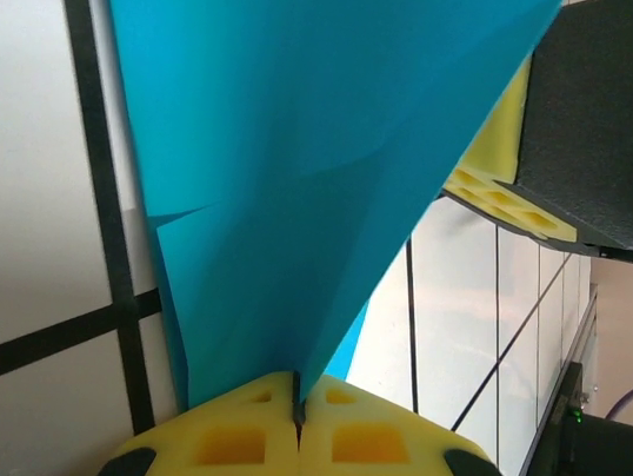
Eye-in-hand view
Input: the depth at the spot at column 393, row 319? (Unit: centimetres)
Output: Approximately 14.6 cm.
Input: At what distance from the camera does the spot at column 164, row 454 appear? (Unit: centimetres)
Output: Approximately 6.2 cm.
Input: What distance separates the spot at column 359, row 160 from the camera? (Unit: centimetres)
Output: Approximately 7.8 cm.
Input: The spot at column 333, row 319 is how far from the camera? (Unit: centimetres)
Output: Approximately 8.4 cm.
